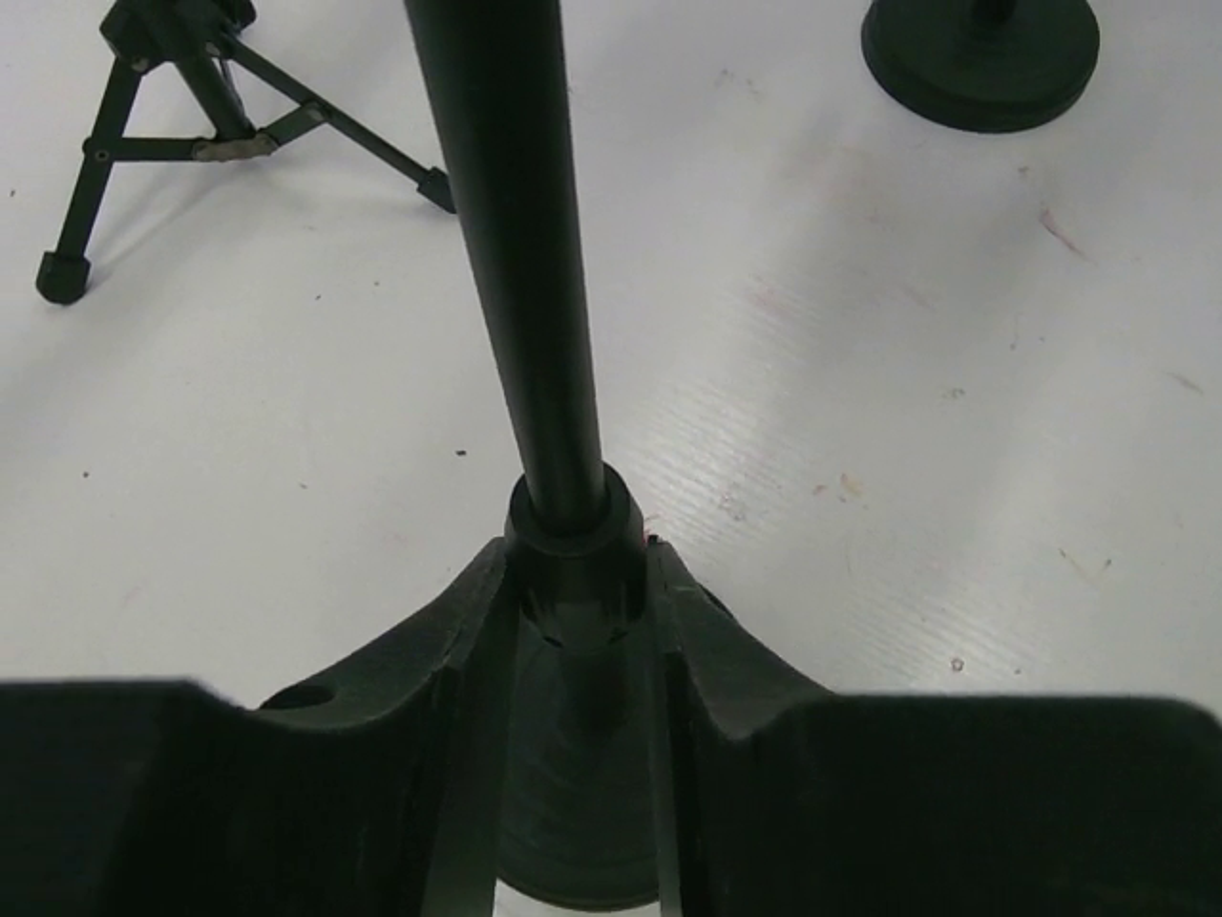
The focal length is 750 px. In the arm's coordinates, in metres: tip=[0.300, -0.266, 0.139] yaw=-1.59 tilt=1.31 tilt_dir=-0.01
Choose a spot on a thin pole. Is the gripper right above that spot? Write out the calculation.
Thin pole: at (489, 52)
Spot straight below the gripper: (584, 561)
Gap right in the picture ≈ -0.002 m
Gap up in the picture ≈ 0.011 m
Picture right, in the arm's axes = (cos(yaw), sin(yaw)) = (cos(-1.59), sin(-1.59)) = (-0.019, -1.000)
Picture up, in the arm's axes = (-sin(yaw), cos(yaw)) = (1.000, -0.019)
Move = gap right × picture right + gap up × picture up = -0.002 × (-0.019, -1.000) + 0.011 × (1.000, -0.019) = (0.011, 0.002) m
Target = tip + move = (0.300, -0.266) + (0.011, 0.002) = (0.311, -0.264) m
Distance to move = √(0.011² + 0.002²) = 0.011 m
Lined up (within 0.02 m)? 0.011 < 0.02, so yes
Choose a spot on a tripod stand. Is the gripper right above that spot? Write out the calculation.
Tripod stand: at (149, 33)
Spot straight below the gripper: (584, 561)
Gap right in the picture ≈ -0.164 m
Gap up in the picture ≈ 0.210 m
Picture right, in the arm's axes = (cos(yaw), sin(yaw)) = (cos(-1.59), sin(-1.59)) = (-0.019, -1.000)
Picture up, in the arm's axes = (-sin(yaw), cos(yaw)) = (1.000, -0.019)
Move = gap right × picture right + gap up × picture up = -0.164 × (-0.019, -1.000) + 0.210 × (1.000, -0.019) = (0.213, 0.160) m
Target = tip + move = (0.300, -0.266) + (0.213, 0.160) = (0.513, -0.106) m
Distance to move = √(0.213² + 0.160²) = 0.266 m
Lined up (within 0.02 m)? 0.266 ≥ 0.02, so no
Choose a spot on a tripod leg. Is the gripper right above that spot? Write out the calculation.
Tripod leg: at (65, 266)
Spot straight below the gripper: (584, 561)
Gap right in the picture ≈ -0.223 m
Gap up in the picture ≈ 0.158 m
Picture right, in the arm's axes = (cos(yaw), sin(yaw)) = (cos(-1.59), sin(-1.59)) = (-0.019, -1.000)
Picture up, in the arm's axes = (-sin(yaw), cos(yaw)) = (1.000, -0.019)
Move = gap right × picture right + gap up × picture up = -0.223 × (-0.019, -1.000) + 0.158 × (1.000, -0.019) = (0.162, 0.220) m
Target = tip + move = (0.300, -0.266) + (0.162, 0.220) = (0.462, -0.046) m
Distance to move = √(0.162² + 0.220²) = 0.273 m
Lined up (within 0.02 m)? 0.273 ≥ 0.02, so no
